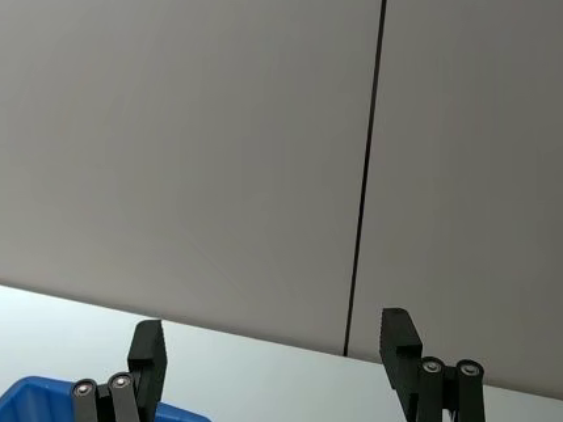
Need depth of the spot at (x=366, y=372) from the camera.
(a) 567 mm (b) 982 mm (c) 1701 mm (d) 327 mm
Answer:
(a) 567 mm
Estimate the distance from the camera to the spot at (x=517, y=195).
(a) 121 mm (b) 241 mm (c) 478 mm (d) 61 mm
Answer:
(c) 478 mm
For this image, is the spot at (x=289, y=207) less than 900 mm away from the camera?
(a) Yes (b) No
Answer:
(a) Yes
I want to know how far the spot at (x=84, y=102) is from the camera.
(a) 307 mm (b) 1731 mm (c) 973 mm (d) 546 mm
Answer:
(d) 546 mm
